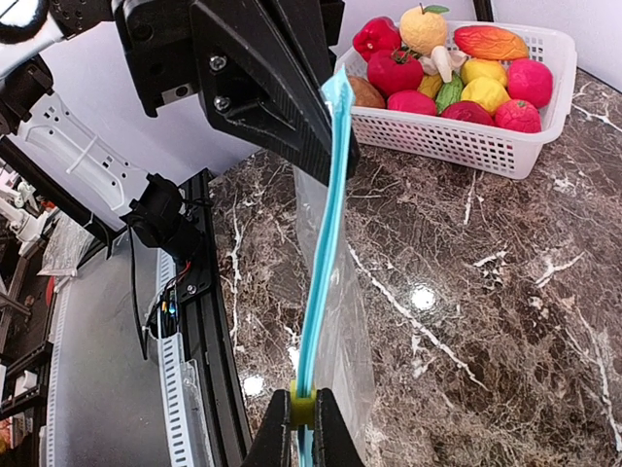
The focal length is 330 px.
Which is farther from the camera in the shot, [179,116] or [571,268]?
[179,116]

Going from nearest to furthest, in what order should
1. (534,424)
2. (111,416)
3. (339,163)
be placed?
(339,163) < (534,424) < (111,416)

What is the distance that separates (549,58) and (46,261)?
124.3 cm

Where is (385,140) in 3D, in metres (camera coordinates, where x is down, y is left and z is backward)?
(-0.130, -0.117, -0.444)

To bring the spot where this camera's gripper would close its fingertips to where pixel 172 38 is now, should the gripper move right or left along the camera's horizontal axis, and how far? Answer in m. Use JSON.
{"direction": "left", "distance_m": 0.048}

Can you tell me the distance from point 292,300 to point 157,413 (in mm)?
248

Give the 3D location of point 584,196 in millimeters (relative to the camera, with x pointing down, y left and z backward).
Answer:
(-45, -333, -292)

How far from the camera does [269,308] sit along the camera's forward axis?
0.408 meters

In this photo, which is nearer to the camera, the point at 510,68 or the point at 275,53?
the point at 275,53

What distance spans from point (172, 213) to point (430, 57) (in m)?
0.453

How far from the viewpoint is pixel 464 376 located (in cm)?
26.6

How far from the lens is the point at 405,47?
46.8 cm

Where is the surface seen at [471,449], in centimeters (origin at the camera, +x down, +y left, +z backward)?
(18.8, -14.9, -22.4)

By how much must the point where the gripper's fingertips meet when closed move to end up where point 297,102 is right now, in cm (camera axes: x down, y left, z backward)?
(-9.1, 0.2, 0.0)

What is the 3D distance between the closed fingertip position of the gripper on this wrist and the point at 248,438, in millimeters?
289

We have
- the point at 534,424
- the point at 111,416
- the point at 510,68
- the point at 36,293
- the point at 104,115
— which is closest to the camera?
the point at 534,424

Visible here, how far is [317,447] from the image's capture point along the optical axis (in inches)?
2.66

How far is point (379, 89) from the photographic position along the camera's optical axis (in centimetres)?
43.0

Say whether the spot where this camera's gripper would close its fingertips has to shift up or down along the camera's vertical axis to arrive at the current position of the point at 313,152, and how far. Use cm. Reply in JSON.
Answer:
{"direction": "up", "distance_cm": 7.7}

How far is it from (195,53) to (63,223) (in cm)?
96.8

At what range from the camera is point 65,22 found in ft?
0.530

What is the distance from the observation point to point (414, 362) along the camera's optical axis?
0.968ft

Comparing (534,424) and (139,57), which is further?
(534,424)

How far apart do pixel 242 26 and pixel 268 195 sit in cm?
44.6

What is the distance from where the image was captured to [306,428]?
90 mm

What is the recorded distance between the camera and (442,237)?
358mm

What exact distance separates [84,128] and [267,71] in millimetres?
381
